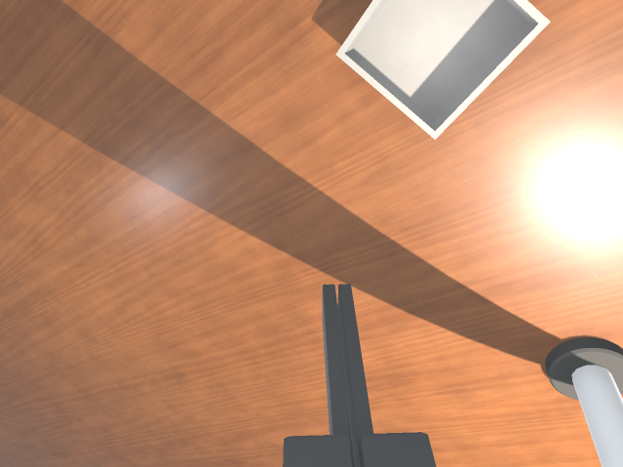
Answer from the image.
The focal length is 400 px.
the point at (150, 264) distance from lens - 24.6 inches
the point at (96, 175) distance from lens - 22.3 inches
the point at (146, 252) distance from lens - 24.2 inches
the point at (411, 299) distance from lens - 20.4 inches
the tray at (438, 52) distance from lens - 14.6 inches
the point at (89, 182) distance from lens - 22.7 inches
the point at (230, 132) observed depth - 18.6 inches
